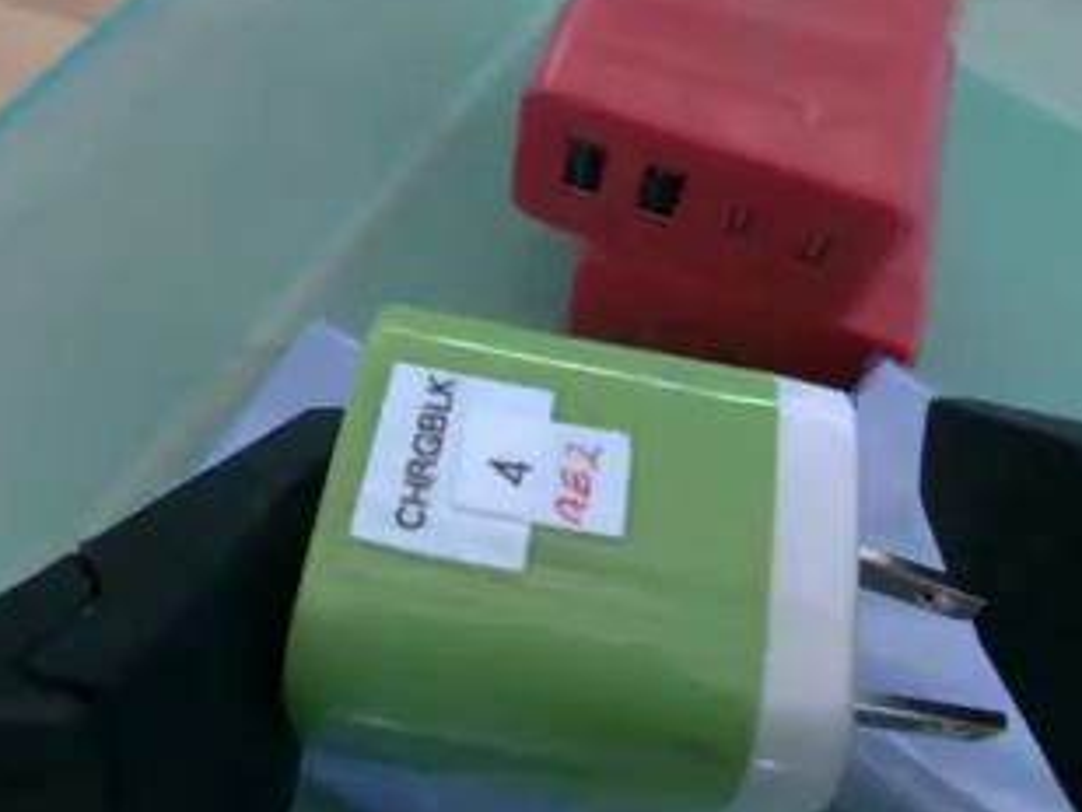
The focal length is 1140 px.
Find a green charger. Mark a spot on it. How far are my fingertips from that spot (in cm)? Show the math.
Where the fingertips would meet: pixel (657, 460), depth: about 10.9 cm
Green charger: pixel (569, 568), depth: about 8.0 cm
Forward = object depth - fingertip depth = 8.0 - 10.9 = -2.9 cm
Right of the fingertips: about -0.9 cm
Down from the fingertips: about 0.3 cm
Total distance = sqrt(forward^2 + right^2 + down^2) = sqrt((-2.9)^2 + (-0.9)^2 + 0.3^2) = 3.1 cm
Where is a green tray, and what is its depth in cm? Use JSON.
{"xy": [61, 197], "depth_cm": 17.8}
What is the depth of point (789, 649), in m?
0.08
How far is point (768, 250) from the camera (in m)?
0.13
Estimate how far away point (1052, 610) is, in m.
0.09
